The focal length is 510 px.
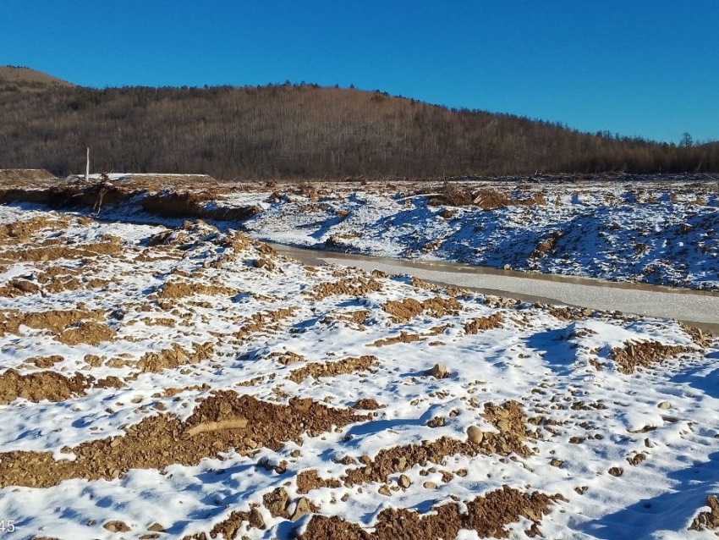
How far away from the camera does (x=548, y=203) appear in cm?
2341

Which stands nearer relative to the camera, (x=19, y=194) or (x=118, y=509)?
(x=118, y=509)

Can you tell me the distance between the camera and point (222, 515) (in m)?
3.70

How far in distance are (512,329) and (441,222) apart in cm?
1464

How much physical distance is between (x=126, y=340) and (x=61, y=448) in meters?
2.59

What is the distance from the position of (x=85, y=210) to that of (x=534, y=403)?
37.1 meters

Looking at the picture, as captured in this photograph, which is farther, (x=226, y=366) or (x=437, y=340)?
(x=437, y=340)

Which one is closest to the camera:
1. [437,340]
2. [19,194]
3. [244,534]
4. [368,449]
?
[244,534]

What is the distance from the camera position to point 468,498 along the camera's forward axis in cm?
411

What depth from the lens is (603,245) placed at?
59.1ft

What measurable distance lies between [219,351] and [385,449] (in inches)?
127

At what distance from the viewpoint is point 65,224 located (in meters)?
15.4

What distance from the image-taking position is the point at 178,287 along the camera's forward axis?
9.29 meters

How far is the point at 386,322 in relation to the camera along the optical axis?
8773 mm

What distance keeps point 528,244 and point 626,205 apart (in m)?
4.87

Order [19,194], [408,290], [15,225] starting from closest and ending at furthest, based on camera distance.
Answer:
1. [408,290]
2. [15,225]
3. [19,194]

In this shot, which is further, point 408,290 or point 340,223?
point 340,223

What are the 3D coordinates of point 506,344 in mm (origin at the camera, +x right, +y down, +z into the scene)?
(2316, 1168, 8109)

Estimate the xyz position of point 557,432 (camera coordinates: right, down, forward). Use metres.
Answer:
(2.04, 1.68, 5.30)

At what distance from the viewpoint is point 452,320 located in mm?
9328

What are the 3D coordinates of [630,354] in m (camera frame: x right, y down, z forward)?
(3.96, 1.23, 7.50)

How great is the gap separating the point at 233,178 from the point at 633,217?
203 feet

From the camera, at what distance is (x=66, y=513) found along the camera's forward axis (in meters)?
3.70
